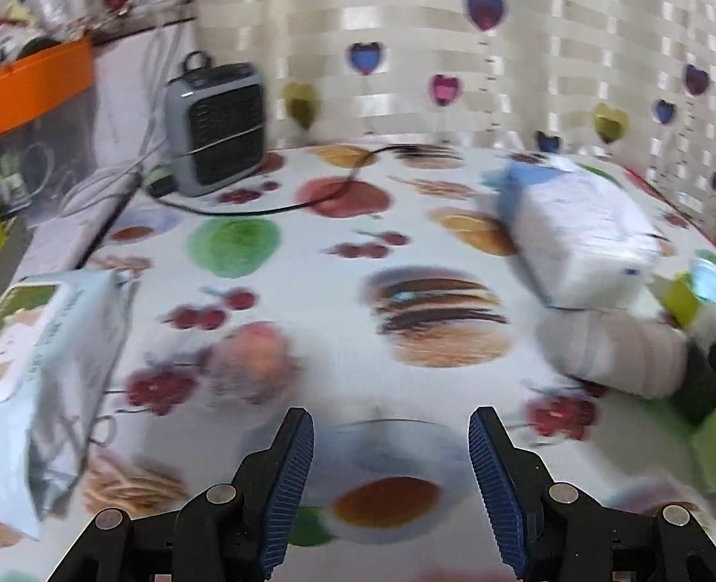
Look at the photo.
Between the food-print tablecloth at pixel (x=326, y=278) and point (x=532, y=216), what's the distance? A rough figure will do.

Roughly 16 cm

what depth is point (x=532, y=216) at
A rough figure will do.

Roughly 28 cm

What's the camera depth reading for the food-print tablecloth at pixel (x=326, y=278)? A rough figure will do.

Roughly 29 cm

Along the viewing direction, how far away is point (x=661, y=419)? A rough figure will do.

Roughly 19 cm

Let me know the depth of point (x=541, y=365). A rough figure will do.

Roughly 23 cm

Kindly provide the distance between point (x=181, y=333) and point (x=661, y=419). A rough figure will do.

Roughly 32 cm

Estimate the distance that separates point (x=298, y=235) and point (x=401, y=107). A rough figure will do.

Roughly 27 cm

